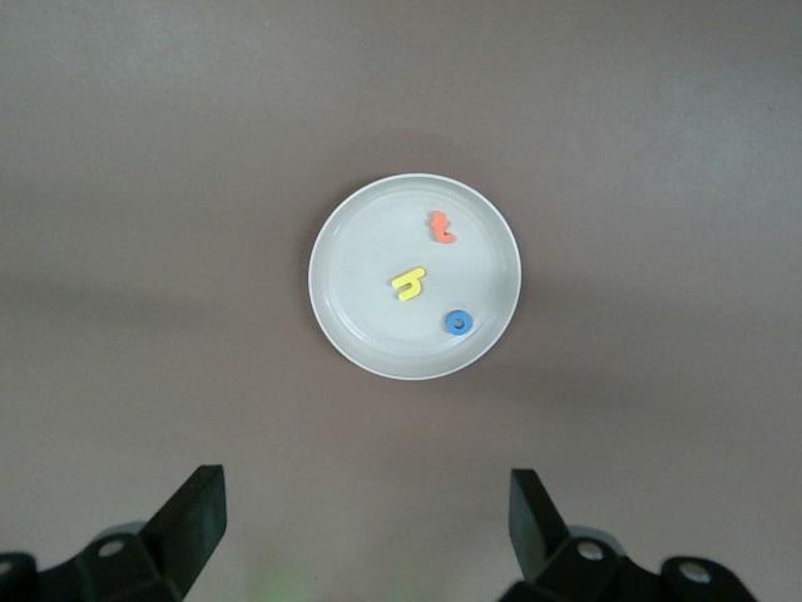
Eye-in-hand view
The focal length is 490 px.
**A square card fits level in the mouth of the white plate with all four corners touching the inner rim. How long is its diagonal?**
18.9 cm

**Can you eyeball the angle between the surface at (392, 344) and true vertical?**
71°

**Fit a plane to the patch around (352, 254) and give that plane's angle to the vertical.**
80°

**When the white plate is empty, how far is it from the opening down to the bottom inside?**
1.9 cm

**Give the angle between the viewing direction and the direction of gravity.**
17°

